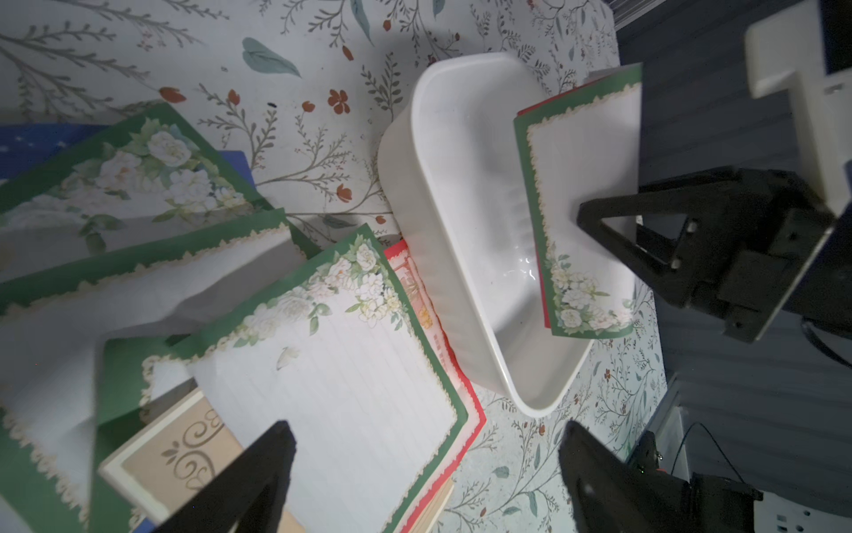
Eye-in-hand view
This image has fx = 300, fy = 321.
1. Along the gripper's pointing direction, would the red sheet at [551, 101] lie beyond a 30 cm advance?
no
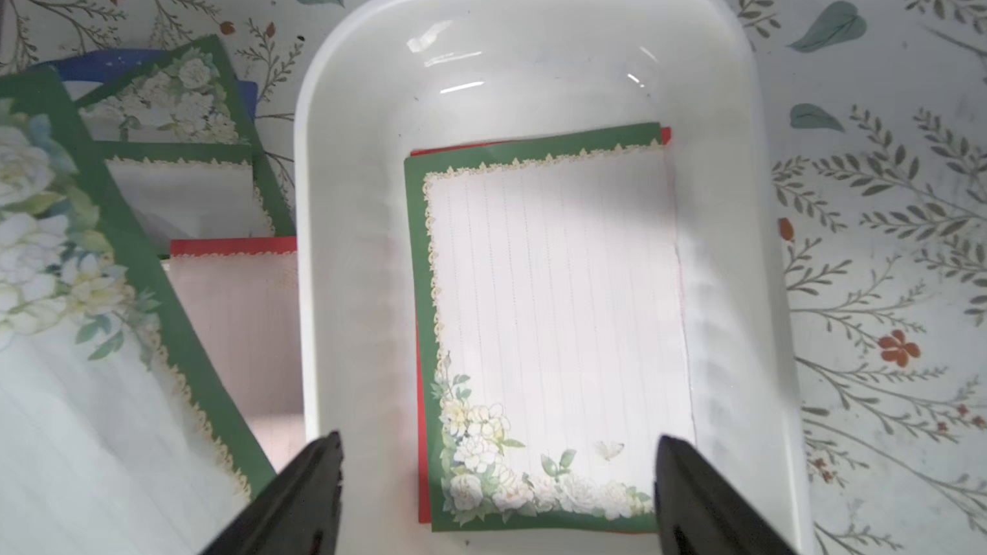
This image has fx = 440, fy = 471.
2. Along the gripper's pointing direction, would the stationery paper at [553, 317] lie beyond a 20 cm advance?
no
